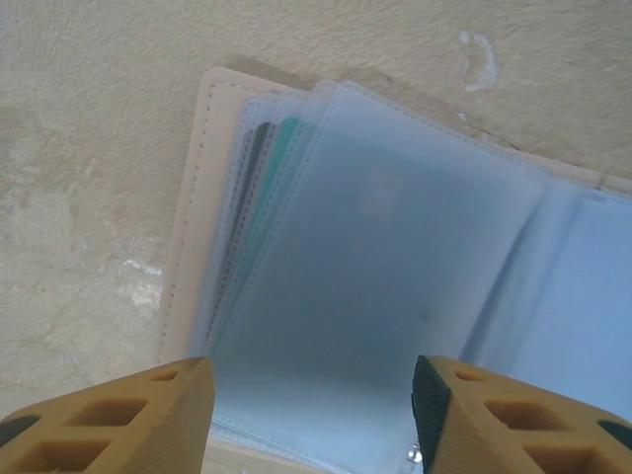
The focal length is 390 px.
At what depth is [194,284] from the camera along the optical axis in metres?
0.11

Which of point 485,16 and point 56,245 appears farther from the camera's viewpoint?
point 56,245

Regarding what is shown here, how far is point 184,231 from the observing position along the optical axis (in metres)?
0.11

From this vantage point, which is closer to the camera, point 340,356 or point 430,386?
point 430,386

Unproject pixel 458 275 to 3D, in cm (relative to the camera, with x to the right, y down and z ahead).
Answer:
(3.8, 1.1, 10.2)

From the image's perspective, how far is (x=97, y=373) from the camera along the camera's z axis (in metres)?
0.12

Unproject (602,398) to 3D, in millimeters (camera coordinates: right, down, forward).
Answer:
(81, 46, 107)

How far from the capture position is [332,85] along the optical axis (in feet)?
0.33

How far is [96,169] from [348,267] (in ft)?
0.25

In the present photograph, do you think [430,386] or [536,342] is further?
[536,342]

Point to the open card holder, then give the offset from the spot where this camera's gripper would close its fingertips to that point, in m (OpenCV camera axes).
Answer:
[186, 218], offset (-0.037, -0.038, 0.015)

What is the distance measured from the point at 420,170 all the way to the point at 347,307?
40 mm

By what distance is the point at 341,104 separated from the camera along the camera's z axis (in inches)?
3.84

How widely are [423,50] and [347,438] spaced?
0.11 meters

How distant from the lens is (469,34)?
0.10 m

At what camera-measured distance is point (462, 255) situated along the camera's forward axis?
0.331 feet

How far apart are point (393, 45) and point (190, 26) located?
52mm

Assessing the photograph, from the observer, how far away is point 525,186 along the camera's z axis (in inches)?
3.81
